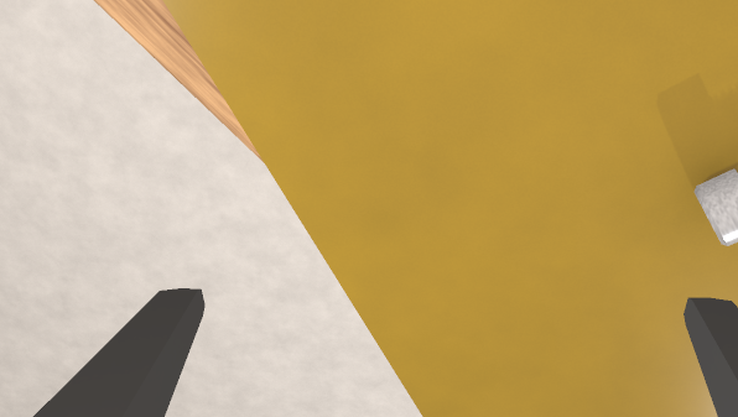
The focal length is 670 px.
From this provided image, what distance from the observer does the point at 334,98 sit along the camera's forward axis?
24.8 centimetres

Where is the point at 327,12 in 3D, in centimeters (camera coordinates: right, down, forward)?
(-1.4, -6.6, 23.0)

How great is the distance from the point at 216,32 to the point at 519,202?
128 mm

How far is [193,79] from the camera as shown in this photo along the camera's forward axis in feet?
0.826

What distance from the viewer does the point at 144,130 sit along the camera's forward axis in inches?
52.06

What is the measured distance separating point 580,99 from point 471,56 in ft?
0.139

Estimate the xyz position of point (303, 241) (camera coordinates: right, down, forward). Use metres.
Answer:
(-0.134, 0.070, 1.426)

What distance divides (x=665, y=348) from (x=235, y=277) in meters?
1.284

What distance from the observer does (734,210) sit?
0.226 meters

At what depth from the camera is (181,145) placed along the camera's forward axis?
133.1 cm

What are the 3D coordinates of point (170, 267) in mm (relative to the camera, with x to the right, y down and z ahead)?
(-429, 129, 1511)

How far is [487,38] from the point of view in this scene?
0.746 ft

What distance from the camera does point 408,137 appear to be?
253mm

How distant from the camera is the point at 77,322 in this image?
1.642m

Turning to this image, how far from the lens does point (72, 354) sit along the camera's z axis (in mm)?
1708
